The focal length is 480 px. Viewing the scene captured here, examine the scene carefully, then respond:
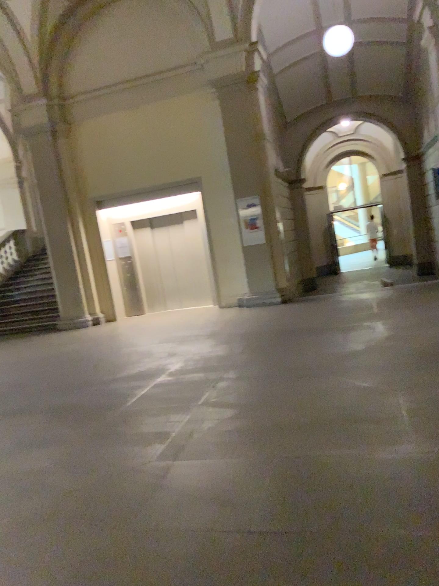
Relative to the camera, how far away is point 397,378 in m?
3.90

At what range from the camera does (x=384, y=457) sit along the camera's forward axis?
2.67 meters

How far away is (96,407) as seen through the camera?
4398mm

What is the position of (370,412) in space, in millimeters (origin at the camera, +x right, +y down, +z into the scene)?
(1031, 828, 3328)

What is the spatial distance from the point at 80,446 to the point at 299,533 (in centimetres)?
196

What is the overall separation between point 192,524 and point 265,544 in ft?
1.33

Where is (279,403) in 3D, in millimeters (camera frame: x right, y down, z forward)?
(460, 875, 3805)

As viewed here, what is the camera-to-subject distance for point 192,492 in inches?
103

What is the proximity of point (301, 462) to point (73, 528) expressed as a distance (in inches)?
49.8

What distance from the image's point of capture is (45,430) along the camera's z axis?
398cm

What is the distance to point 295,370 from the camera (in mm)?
4602

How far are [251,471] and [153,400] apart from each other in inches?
71.2

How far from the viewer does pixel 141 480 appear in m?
2.85

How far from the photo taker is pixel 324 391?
3.90 m

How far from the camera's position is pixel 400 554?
75.2 inches

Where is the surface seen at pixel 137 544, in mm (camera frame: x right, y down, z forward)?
(-383, 1167, 2232)
